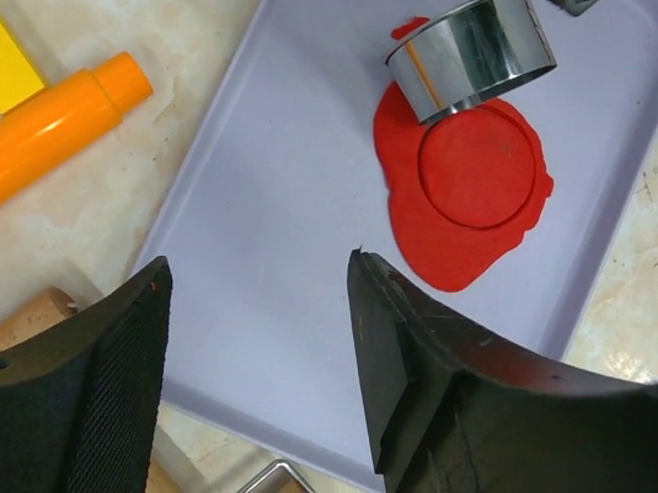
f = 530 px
From the middle of the image, which direction, right or left, should a sideways sweep go so that it meets the wooden rolling pin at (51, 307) on its way to the border? left
With x growing to the right, is centre_x minus the wooden rolling pin's x less than zero? no
Turned upside down, would this picture show the yellow block at (4, 71) on the gripper's right? yes
Swinging the camera to the right, is the yellow block at (4, 71) lost from view earlier or later than the middle of the current shot? earlier
